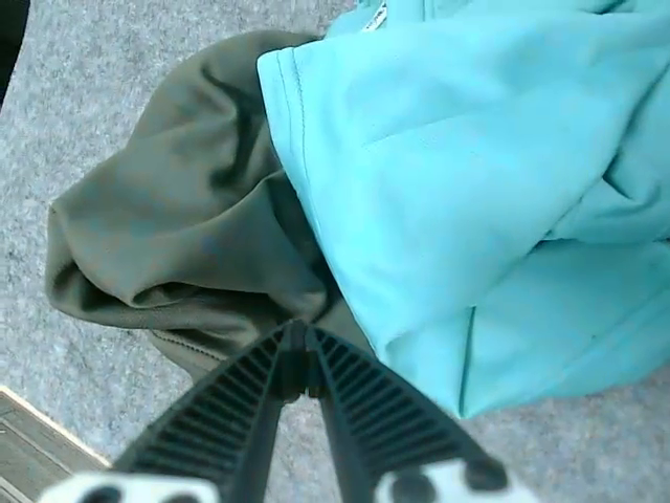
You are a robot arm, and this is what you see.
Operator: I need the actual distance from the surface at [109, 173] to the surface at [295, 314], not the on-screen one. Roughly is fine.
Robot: approx. 10 centimetres
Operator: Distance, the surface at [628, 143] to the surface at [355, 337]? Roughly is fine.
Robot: approx. 14 centimetres
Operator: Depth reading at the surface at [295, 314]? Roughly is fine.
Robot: approx. 22 centimetres
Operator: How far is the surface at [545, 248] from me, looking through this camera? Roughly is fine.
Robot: approx. 20 centimetres
